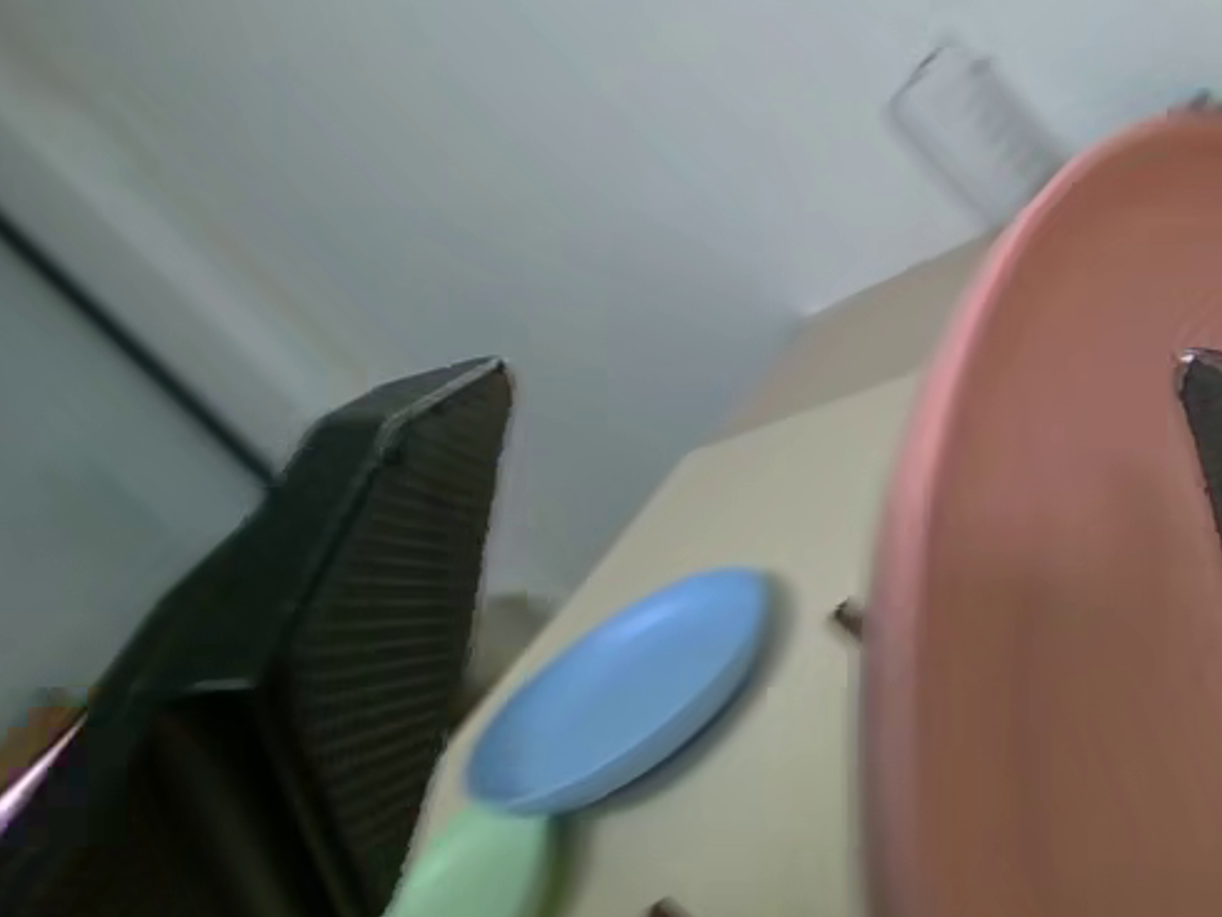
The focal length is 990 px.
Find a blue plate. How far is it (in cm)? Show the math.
Location: (670, 628)
Opposite edges: (480, 798), (771, 595)
Apparent size = √((771 - 480)² + (798 - 595)²) = 355 px
Real size ≈ 20.6 cm
Distance from the camera = focal length × real size / apparent size = 990 × 20.6 / 355 = 57.4 cm
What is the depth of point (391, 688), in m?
0.070
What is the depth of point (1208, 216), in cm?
16.6
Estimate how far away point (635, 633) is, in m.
0.638
